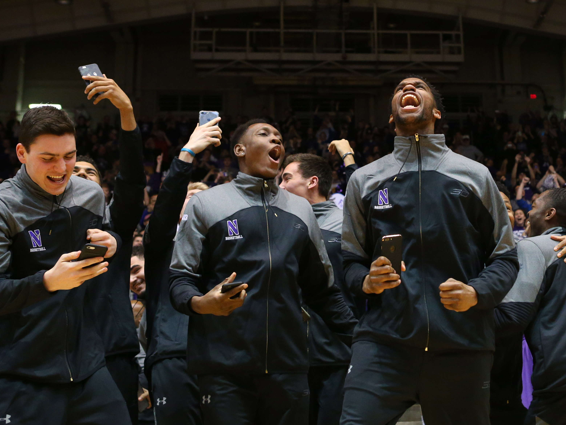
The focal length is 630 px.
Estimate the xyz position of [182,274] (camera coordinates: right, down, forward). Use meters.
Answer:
(-0.48, 0.30, 3.04)

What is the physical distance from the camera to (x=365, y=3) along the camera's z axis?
1738 cm

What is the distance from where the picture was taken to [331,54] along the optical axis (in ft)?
54.6

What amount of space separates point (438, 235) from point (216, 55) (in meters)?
14.7

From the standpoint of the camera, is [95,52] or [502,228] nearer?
[502,228]

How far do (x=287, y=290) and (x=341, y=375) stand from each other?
3.64 feet

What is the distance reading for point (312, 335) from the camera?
12.8 ft

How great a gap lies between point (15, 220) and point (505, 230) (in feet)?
7.15

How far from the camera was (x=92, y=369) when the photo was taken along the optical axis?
2845 millimetres

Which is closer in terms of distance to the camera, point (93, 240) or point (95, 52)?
point (93, 240)

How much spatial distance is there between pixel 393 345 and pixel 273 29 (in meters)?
16.5

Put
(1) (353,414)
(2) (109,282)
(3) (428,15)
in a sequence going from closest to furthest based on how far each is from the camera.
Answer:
1. (1) (353,414)
2. (2) (109,282)
3. (3) (428,15)

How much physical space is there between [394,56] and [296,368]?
14.9m

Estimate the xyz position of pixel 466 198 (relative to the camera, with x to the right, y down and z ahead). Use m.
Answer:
(0.82, -0.06, 2.82)

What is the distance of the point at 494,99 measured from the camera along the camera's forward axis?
20.0 m

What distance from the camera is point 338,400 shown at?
3.82m

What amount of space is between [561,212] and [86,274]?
2.83 meters

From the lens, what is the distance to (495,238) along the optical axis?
2834 mm

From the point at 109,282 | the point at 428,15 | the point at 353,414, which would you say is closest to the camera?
the point at 353,414

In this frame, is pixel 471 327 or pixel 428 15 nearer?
pixel 471 327

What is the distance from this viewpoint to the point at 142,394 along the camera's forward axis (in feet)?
17.2

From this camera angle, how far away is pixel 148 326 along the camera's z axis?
3.81 metres

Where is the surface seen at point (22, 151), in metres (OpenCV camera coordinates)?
(-1.20, -0.28, 2.95)
